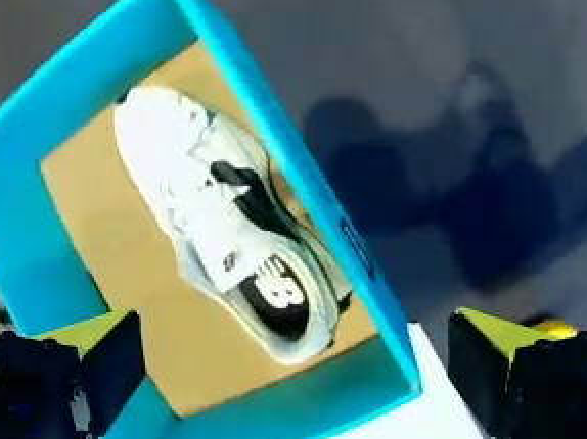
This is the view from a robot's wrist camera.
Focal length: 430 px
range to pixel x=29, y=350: 7.7cm.
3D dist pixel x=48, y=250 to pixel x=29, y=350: 40.3cm.
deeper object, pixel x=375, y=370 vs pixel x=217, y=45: Pixel x=375, y=370.
